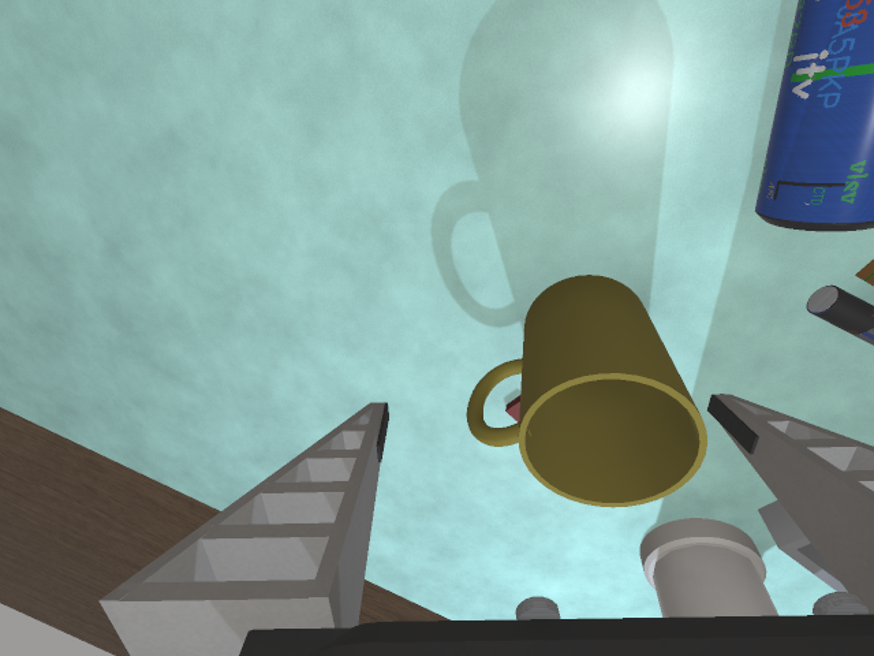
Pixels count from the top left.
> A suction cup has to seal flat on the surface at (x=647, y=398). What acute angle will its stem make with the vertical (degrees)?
90
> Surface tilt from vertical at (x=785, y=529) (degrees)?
0
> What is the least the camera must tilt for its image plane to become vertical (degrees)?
59
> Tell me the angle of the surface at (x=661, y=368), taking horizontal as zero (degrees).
89
